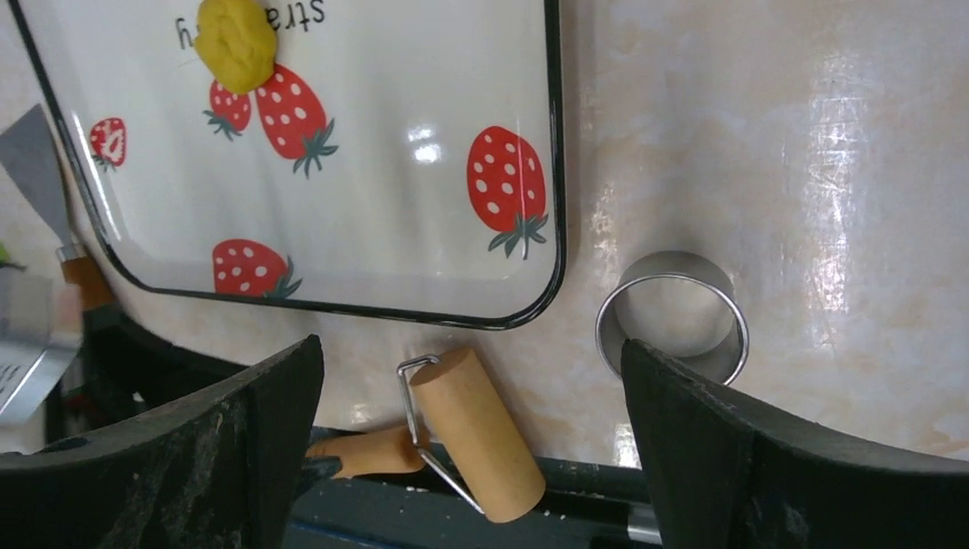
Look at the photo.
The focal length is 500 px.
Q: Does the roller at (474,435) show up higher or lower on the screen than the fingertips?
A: lower
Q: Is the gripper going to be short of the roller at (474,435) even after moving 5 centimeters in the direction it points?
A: nope
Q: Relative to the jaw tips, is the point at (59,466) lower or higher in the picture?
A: lower
